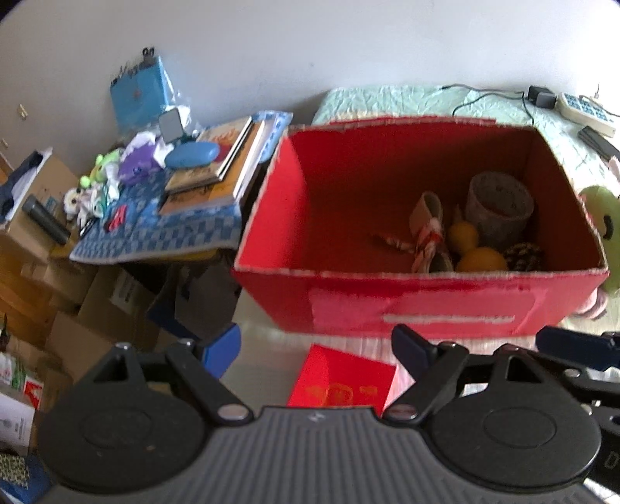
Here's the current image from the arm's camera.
Tell me the distance from the viewpoint to the surface at (221, 104). A rough figure will do.
0.71 meters.

I'm wondering how far the surface at (290, 66) is from the surface at (522, 159). A rough figure will do.
0.57 meters.

Which is farther out, the surface at (290, 66) or the surface at (522, 159)?
The surface at (290, 66).

Next: the surface at (441, 143) or the surface at (107, 211), which is closer to the camera?
The surface at (441, 143).

Depth estimate for the surface at (290, 68), please. A rough figure will do.
0.60 meters.

Give me the range from the camera to the surface at (415, 227). A rough figure will do.
0.32 meters.

